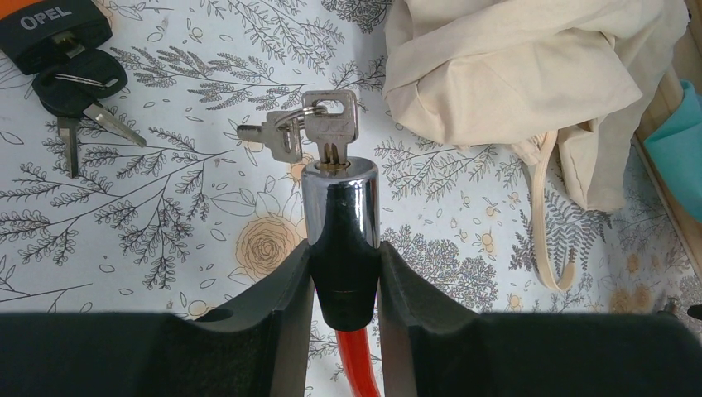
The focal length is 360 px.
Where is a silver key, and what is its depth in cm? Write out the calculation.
Pixel: (66, 124)
Edge pixels: (68, 118), (68, 169)
Size in the image = 169 - 118 = 51 px
True size: about 2.6 cm
Depth = focal length * true size / size in the image = 360 * 2.6 / 51 = 18.4 cm
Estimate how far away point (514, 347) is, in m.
0.032
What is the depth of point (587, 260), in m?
0.348
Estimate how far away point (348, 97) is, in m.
0.107
